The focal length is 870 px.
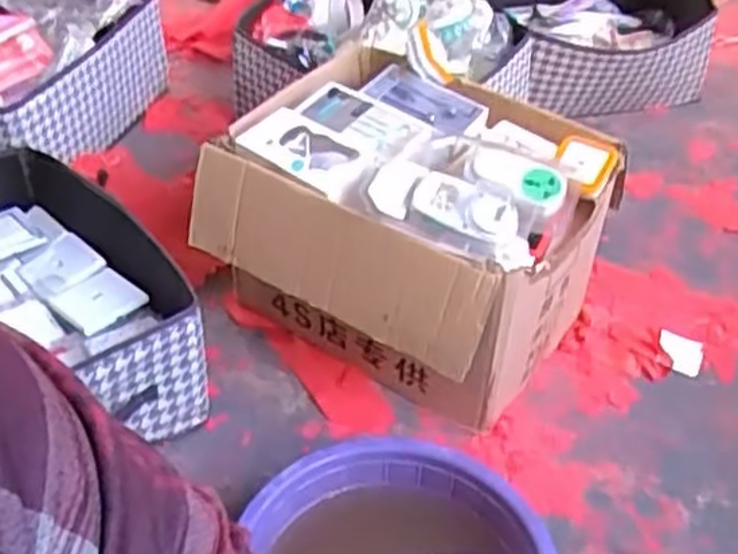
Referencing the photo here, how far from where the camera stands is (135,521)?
0.276 m

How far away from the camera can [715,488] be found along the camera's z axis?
957 millimetres

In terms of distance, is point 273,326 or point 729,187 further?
point 729,187

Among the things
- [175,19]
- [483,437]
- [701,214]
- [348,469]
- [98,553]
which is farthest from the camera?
[175,19]

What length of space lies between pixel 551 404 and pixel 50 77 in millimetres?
914

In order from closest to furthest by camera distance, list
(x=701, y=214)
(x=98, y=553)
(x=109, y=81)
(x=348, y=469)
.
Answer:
(x=98, y=553) < (x=348, y=469) < (x=701, y=214) < (x=109, y=81)

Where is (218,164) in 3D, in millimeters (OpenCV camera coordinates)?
(-170, -127, 979)

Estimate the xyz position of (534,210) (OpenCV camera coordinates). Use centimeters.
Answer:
(17.0, -6.8, 89.2)

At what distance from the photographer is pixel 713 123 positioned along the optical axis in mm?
1582

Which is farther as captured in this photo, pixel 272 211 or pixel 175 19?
pixel 175 19

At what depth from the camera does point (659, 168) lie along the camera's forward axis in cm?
140.3

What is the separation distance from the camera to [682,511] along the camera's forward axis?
941 millimetres

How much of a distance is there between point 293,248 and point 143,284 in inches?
8.83

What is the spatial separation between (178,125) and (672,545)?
1110mm

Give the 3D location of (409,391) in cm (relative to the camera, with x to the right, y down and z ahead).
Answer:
(4.9, 13.9, 104.9)

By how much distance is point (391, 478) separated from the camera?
2.881 ft

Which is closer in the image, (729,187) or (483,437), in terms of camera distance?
(483,437)

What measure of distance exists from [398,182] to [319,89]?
0.219 meters

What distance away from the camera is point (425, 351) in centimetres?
88.0

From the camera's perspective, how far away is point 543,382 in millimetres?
1090

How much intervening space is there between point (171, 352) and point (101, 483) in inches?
26.15

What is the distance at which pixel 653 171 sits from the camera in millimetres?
1395

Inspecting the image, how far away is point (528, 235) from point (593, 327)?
0.915ft
